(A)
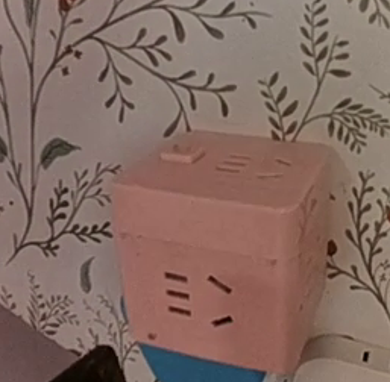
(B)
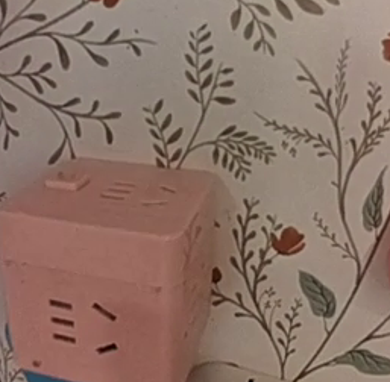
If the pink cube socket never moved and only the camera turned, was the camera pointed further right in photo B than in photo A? yes
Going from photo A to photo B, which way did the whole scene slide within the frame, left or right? left
